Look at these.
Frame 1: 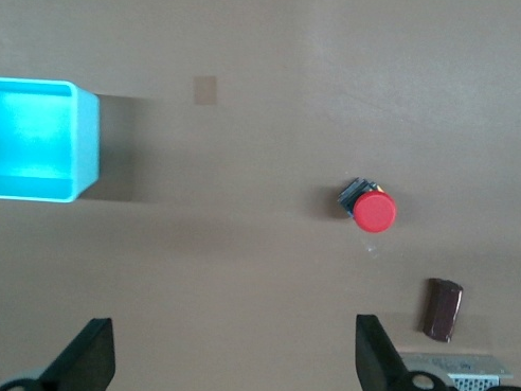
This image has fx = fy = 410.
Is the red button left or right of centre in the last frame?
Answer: right
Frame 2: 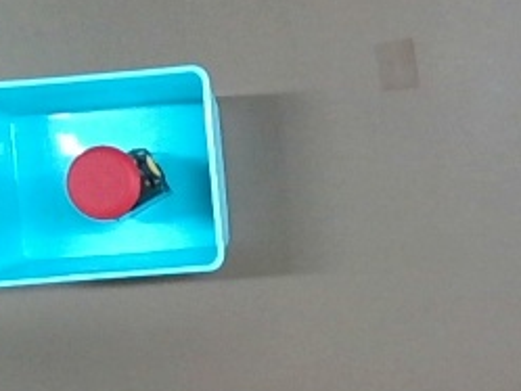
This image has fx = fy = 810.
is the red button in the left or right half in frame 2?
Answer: left
